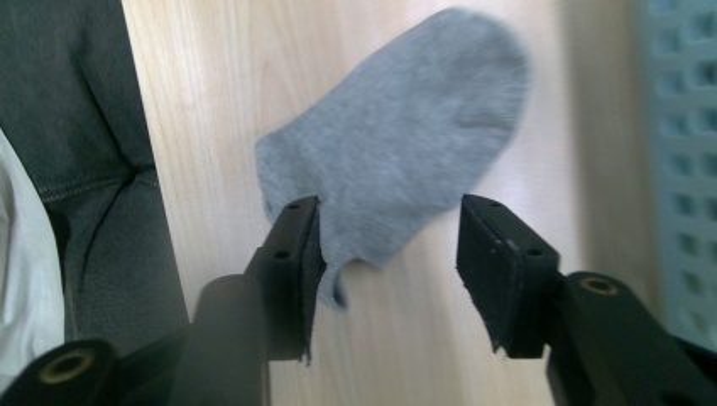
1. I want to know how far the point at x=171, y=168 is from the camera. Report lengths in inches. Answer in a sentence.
The point at x=171, y=168 has a depth from the camera of 7.5 inches.
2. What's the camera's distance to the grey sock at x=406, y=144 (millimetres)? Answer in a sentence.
Along the camera's viewing axis, the grey sock at x=406, y=144 is 171 millimetres out.
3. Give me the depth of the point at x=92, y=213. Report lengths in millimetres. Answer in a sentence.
In this image, the depth of the point at x=92, y=213 is roughly 306 millimetres.
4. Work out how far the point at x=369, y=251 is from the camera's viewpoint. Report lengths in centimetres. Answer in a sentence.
In this image, the depth of the point at x=369, y=251 is roughly 17.5 centimetres.
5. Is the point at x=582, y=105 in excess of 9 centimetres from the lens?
yep
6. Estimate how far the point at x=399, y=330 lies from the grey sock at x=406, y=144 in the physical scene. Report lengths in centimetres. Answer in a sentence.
The grey sock at x=406, y=144 and the point at x=399, y=330 are 9.2 centimetres apart.
